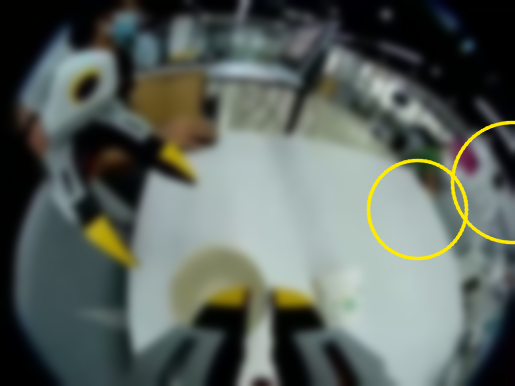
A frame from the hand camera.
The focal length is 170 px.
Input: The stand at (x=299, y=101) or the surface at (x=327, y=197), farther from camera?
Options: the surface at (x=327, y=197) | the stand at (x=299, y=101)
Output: the stand at (x=299, y=101)
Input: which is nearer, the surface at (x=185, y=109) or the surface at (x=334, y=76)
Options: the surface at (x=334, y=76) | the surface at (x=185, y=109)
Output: the surface at (x=185, y=109)
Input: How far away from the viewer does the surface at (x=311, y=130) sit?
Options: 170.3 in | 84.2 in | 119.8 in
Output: 84.2 in
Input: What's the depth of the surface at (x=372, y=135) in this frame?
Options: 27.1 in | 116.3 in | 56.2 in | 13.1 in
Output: 116.3 in
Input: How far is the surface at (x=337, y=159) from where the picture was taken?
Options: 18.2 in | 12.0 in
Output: 18.2 in
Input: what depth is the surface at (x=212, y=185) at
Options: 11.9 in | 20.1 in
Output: 11.9 in
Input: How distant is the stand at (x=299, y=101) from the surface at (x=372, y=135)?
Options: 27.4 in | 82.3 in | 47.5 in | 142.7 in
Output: 142.7 in
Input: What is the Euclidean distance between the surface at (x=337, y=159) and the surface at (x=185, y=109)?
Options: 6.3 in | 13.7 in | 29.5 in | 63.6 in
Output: 63.6 in
